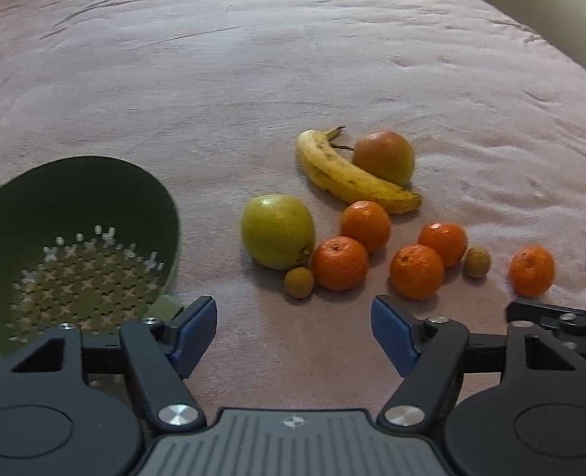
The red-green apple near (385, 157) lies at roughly 37 cm from the camera.
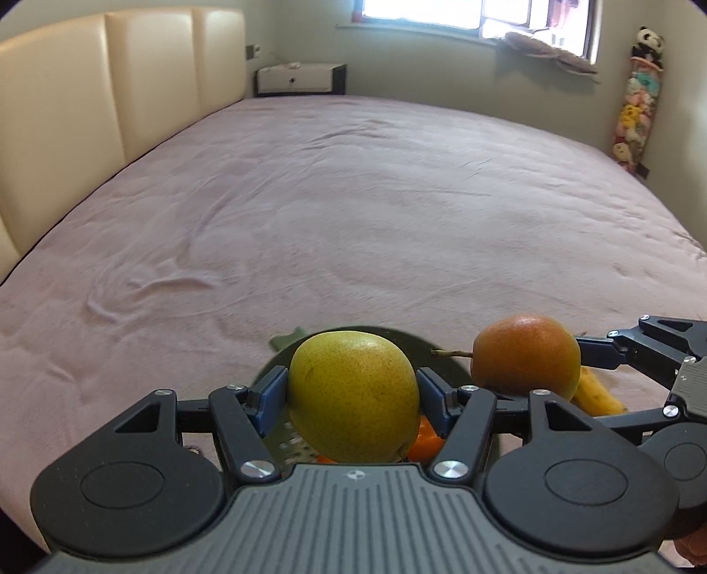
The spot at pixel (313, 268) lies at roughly 46 cm from the camera.
